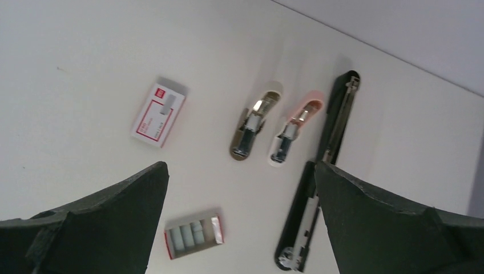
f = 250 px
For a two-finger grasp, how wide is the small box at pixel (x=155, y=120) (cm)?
3.8 centimetres
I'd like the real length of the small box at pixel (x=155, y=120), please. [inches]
2.7 inches
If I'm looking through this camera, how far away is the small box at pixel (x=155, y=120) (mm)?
287 millimetres
